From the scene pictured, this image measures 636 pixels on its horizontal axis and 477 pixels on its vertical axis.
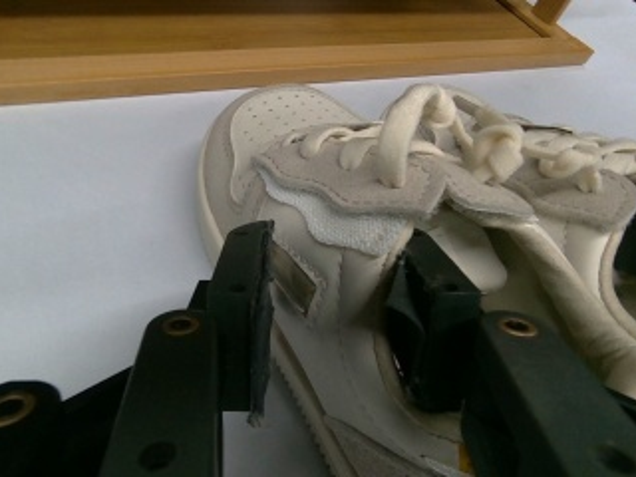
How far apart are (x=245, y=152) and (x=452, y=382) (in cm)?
9.8

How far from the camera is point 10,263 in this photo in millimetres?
134

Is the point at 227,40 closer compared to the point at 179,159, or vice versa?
the point at 179,159

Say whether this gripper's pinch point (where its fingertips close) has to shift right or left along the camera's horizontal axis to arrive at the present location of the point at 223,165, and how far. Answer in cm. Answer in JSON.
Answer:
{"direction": "left", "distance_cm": 3.4}

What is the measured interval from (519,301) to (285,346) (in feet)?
0.187

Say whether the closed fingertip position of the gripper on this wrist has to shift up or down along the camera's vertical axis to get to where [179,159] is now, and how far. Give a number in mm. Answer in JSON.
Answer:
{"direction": "up", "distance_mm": 41}

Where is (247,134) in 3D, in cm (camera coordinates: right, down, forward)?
(-2.5, -3.6, 14.9)

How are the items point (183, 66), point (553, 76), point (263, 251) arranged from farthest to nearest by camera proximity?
point (553, 76) > point (183, 66) > point (263, 251)

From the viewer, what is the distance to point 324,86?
23.3 centimetres

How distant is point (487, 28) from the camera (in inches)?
12.15

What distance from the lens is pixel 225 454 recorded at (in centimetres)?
11.6

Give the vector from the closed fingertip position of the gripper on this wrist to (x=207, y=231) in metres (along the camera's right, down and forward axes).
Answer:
(-0.039, -0.010, 0.030)

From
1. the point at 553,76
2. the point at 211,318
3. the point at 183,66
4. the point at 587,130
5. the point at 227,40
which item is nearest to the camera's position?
the point at 211,318

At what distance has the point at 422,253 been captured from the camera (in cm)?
8.6

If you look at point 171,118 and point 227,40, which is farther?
point 227,40

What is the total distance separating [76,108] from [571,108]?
27.8 cm

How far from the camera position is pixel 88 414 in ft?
0.200

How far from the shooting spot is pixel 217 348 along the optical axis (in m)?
0.064

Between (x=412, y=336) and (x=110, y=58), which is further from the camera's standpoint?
(x=110, y=58)

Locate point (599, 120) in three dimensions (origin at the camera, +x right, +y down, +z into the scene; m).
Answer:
(0.170, -0.072, 0.273)

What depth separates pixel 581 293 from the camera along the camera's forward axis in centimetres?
9.7

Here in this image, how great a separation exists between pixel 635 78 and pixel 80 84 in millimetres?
359

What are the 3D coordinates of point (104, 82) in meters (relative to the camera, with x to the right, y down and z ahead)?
(-0.096, -0.070, 0.186)

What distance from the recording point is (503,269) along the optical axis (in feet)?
0.340

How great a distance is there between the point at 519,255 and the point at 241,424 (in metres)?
0.086

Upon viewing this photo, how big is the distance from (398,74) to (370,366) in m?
0.210

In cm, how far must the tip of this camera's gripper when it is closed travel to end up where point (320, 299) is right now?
2.3
